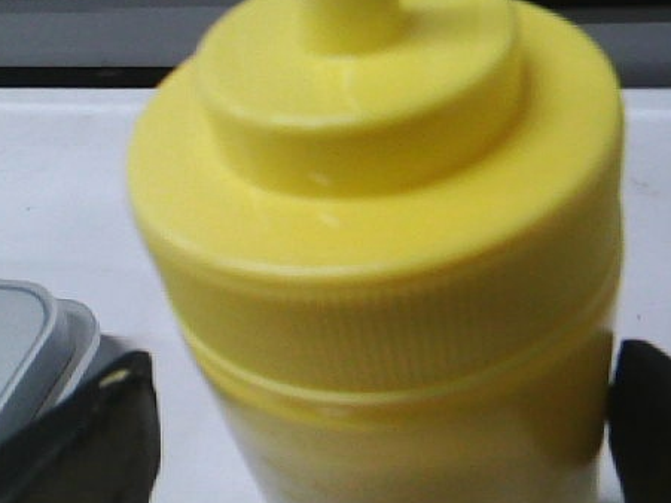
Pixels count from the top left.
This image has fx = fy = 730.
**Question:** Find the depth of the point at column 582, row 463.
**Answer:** 11.2 centimetres

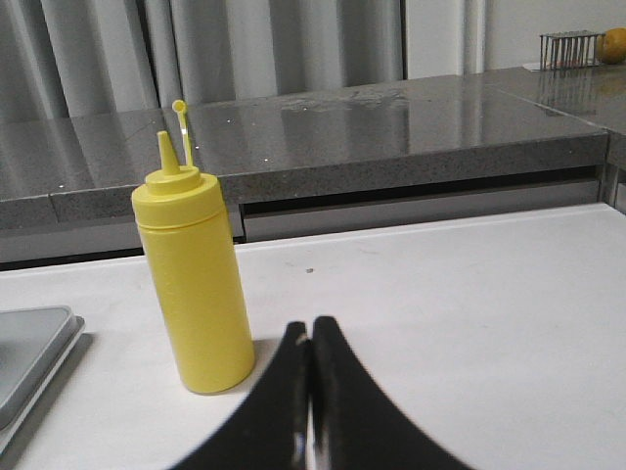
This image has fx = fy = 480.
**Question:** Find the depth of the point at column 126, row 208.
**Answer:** 59.7 centimetres

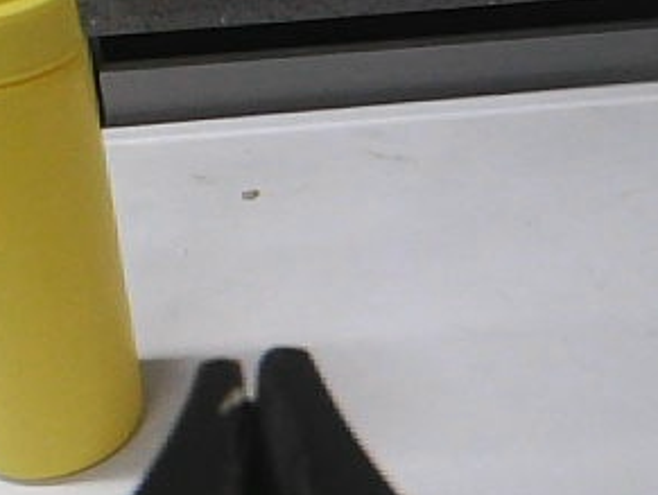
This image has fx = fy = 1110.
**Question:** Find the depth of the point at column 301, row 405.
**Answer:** 10.2 centimetres

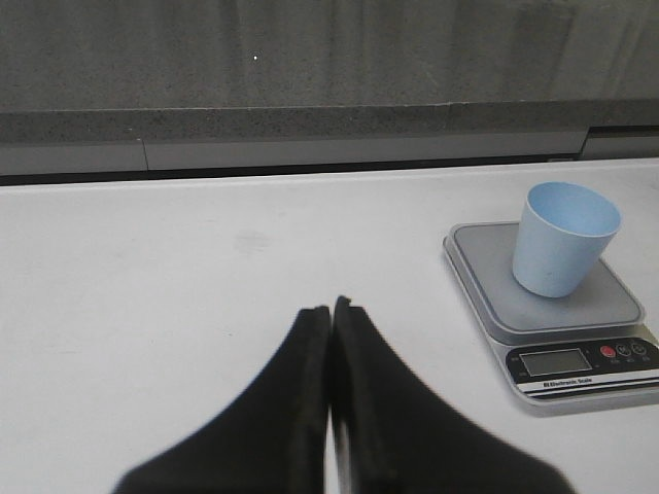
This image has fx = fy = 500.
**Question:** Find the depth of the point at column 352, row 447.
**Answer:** 8.0 centimetres

